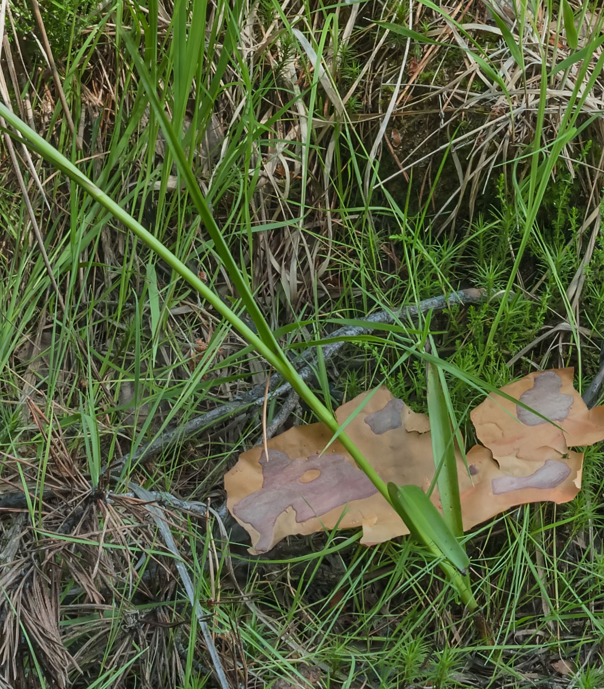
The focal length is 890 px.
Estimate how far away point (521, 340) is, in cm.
55.9
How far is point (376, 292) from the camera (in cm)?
57.3
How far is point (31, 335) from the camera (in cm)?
58.3
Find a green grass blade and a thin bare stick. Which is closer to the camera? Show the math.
Green grass blade: at (444, 451), depth ≈ 47.3 cm
Thin bare stick: at (276, 379), depth ≈ 56.2 cm
Compare the depths: 47.3 < 56.2
Closer: green grass blade
